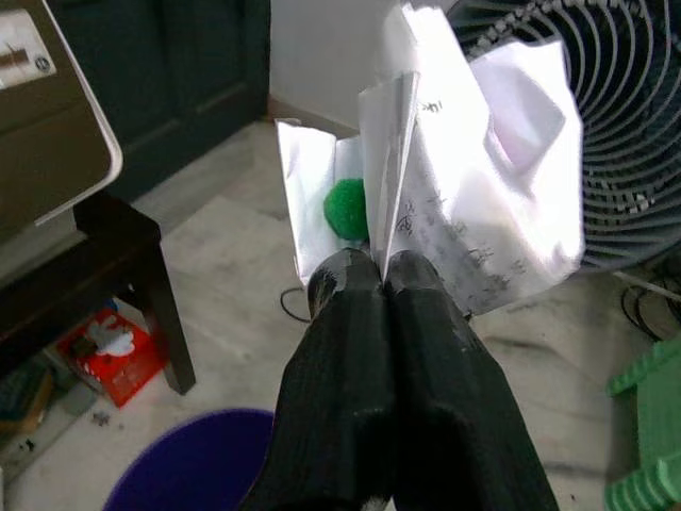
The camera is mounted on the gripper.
nearer the camera? the crumpled white paper scrap located at 468,182 or pixel 136,364
the crumpled white paper scrap located at 468,182
the camera and pixel 412,26 less than 14 cm apart?
yes
Along the viewing direction, how far away is pixel 249,377?
91.2 cm
